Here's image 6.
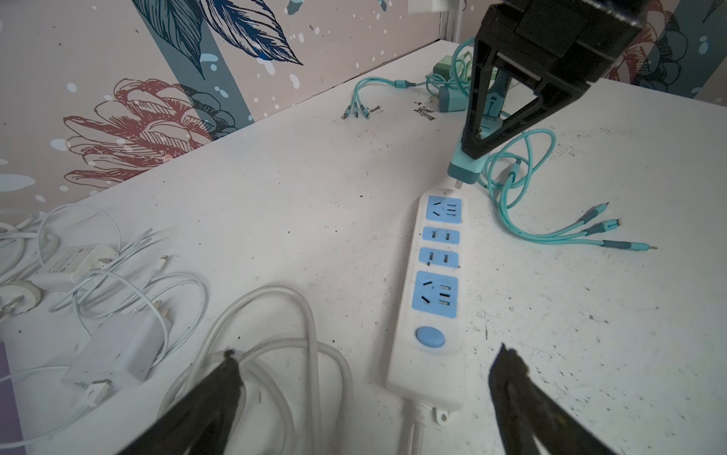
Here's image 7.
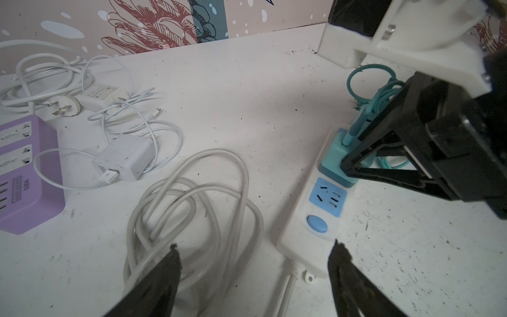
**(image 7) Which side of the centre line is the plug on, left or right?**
Left.

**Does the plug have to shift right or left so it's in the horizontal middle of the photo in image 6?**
Left.

